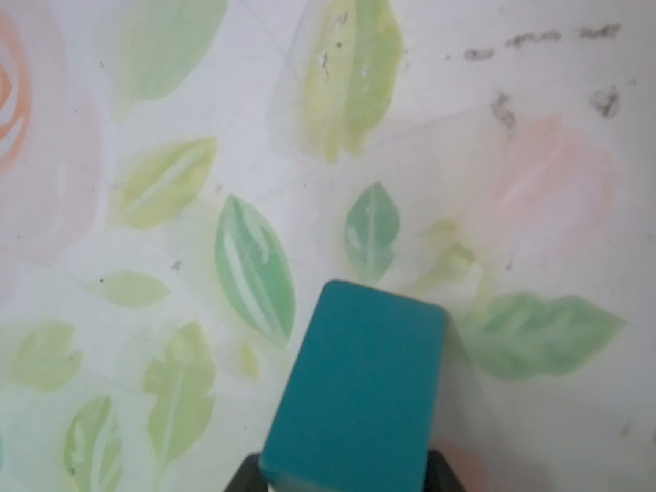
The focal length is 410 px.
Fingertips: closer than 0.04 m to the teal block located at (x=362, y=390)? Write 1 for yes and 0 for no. 1
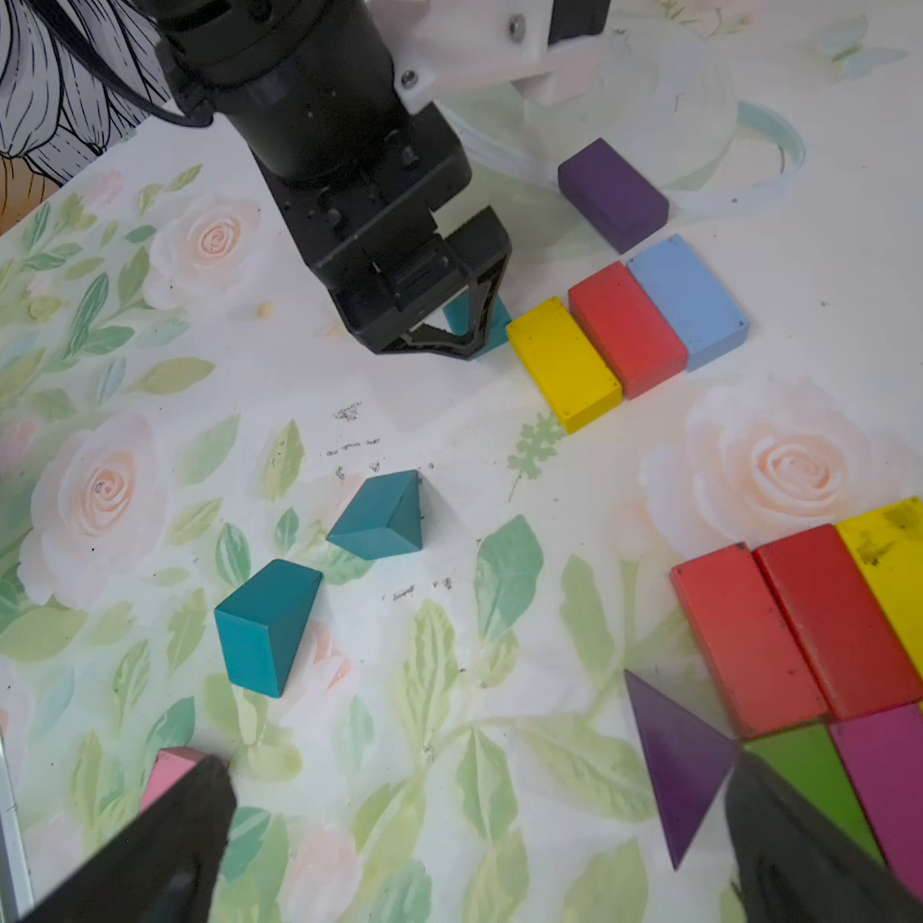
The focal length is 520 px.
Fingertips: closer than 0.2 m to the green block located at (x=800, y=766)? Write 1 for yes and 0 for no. 1
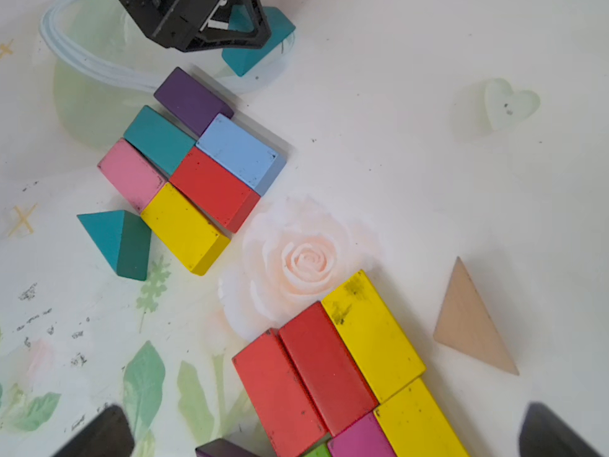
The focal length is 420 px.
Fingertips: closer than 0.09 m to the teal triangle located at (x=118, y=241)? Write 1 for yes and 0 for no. 0
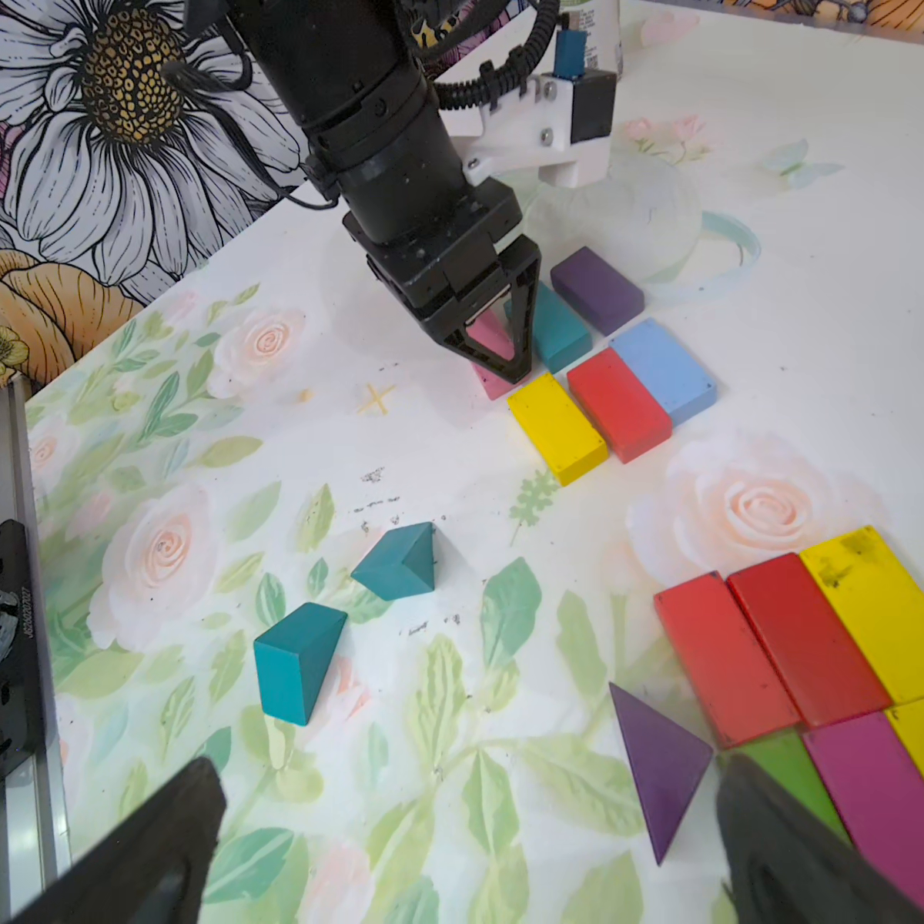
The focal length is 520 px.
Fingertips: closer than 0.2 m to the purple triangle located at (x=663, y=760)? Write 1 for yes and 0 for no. 1
